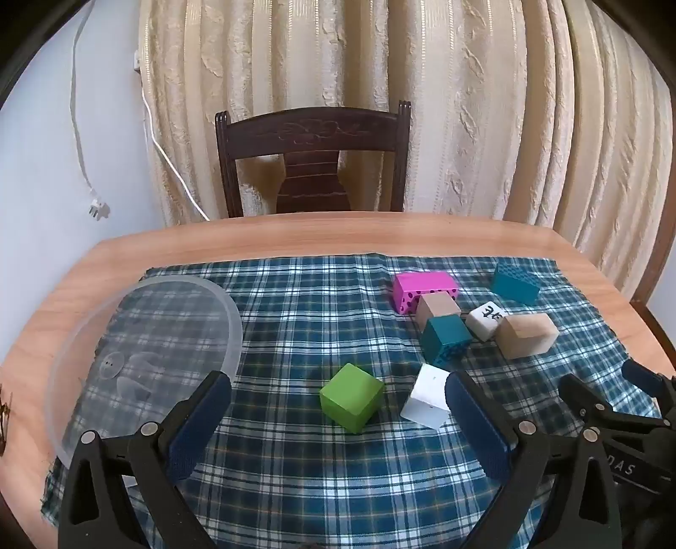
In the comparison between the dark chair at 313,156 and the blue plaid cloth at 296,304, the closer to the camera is the blue plaid cloth.
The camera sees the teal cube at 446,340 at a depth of 18.1 cm.
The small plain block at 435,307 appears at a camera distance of 20.9 cm.
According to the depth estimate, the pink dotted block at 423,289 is 22.9 cm from the camera.
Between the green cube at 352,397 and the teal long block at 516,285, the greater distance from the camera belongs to the teal long block.
